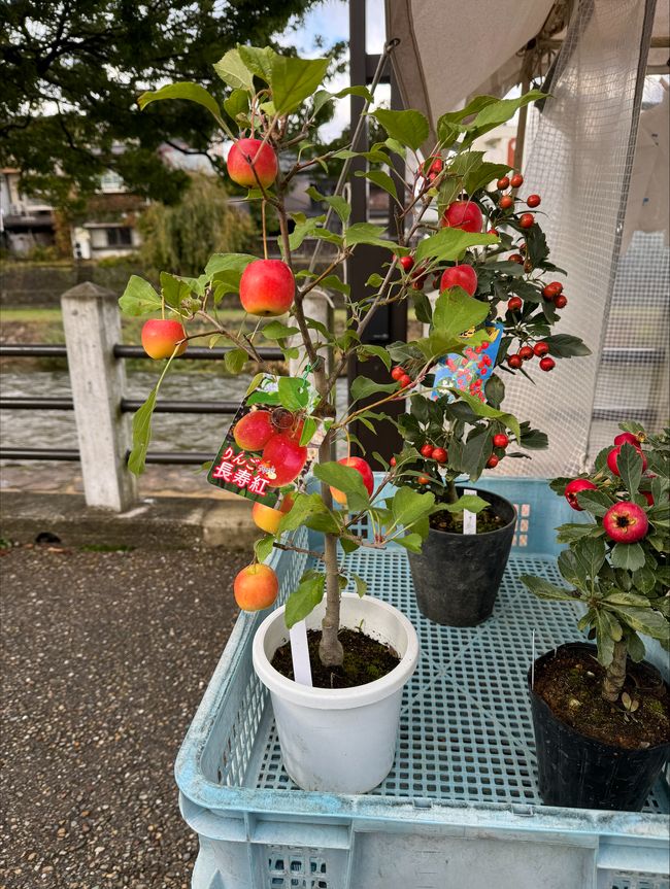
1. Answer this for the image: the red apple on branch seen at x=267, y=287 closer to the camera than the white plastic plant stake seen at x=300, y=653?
Yes.
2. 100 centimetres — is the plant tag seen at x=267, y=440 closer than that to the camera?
Yes.
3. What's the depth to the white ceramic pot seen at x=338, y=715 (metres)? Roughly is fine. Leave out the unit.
0.80
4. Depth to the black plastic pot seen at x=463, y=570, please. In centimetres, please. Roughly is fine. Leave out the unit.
111
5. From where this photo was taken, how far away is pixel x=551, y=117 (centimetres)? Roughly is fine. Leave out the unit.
149
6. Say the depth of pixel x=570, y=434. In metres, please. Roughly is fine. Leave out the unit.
1.66
